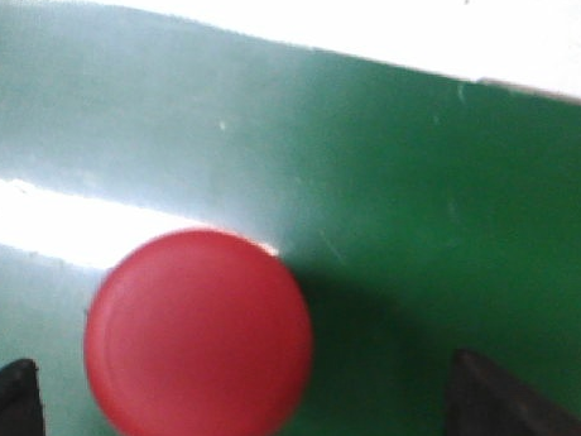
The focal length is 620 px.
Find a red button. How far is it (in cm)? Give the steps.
Pixel: (198, 335)
Edges: (85, 348), (311, 348)
Span in the image = 311 - 85 = 226 px
Real span ≈ 4.1 cm
Depth = focal length · real span / span in the image = 620 · 4.1 / 226 = 11.2 cm
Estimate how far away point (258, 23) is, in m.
0.256
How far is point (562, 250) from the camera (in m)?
0.178
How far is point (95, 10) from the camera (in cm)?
18.4
